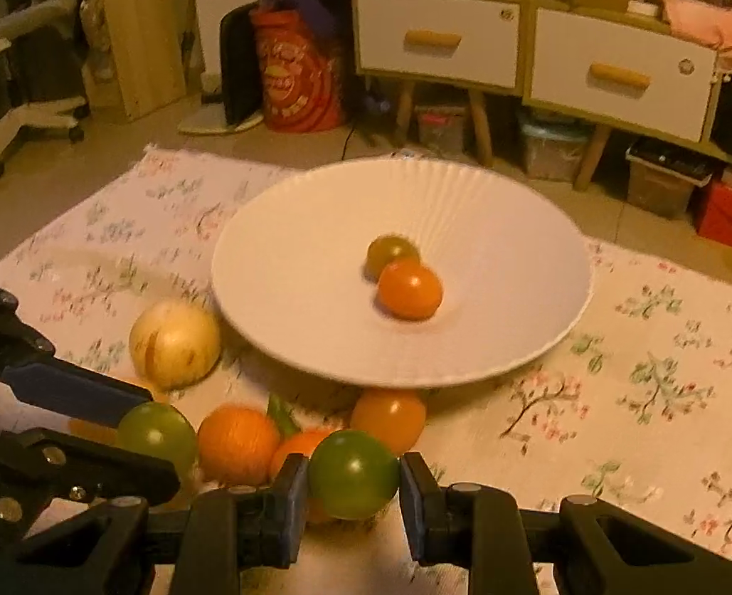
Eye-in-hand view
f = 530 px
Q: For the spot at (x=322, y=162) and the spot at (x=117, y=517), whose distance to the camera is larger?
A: the spot at (x=322, y=162)
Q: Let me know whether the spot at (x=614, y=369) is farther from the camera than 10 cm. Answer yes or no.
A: yes
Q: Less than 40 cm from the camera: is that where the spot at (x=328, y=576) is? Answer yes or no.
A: yes
